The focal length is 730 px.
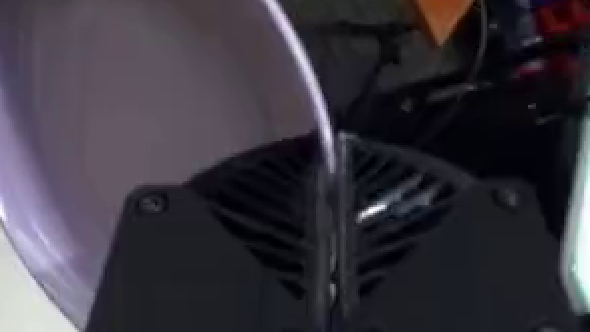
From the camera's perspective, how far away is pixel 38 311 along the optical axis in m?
0.533

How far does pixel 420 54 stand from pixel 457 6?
5.571ft

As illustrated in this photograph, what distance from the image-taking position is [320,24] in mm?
2700

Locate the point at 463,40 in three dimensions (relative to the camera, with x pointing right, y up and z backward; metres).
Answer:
(0.872, 0.646, -3.676)

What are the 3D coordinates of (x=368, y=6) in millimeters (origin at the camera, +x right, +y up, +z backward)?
(320, 692, -3098)

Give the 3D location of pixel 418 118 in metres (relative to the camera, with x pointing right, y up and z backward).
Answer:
(0.473, 0.184, -2.770)

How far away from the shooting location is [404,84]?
9.687 feet

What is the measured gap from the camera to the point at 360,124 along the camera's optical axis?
8.952ft

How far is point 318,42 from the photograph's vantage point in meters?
2.711

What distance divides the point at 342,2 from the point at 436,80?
49.7 cm

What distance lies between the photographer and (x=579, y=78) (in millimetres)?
2172

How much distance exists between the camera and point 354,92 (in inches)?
110.94

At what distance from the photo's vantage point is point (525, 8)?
391.3 cm

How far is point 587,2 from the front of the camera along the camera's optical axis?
3772mm
